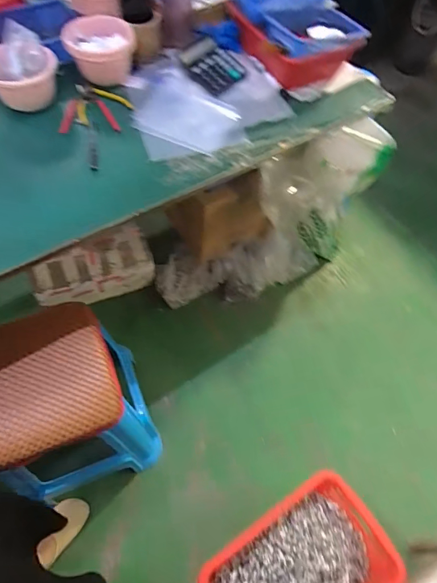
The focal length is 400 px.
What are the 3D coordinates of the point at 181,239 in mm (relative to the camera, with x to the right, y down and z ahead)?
(-139, -194, 1499)

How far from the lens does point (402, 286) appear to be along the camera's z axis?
4.812 ft

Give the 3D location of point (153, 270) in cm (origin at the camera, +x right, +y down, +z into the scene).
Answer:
(-22.7, -7.3, 141.1)

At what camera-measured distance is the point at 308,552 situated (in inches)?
40.24

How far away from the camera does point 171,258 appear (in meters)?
1.393

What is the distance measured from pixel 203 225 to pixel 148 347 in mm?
479

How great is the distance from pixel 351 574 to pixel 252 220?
1041 mm

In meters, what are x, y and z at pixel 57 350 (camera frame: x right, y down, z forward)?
(-0.337, 0.125, 0.842)

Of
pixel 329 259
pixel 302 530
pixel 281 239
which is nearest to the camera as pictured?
pixel 302 530

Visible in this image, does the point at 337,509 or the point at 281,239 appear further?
the point at 281,239

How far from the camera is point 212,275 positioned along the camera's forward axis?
1.495 meters

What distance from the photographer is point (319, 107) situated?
0.935 metres

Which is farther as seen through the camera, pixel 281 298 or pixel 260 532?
pixel 281 298

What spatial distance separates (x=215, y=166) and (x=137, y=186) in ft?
0.548

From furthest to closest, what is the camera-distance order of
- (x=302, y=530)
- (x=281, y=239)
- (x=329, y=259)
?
(x=329, y=259) → (x=281, y=239) → (x=302, y=530)

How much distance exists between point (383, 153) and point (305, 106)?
31.2 cm

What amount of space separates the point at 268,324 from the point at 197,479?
1.841 ft

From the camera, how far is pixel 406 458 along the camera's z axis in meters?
1.197

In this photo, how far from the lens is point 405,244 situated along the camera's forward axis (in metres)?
1.587

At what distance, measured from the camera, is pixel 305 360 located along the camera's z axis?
1.380 meters

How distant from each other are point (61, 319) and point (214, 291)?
2.159 feet

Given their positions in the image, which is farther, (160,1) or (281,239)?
(281,239)

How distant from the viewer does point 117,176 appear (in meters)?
0.833
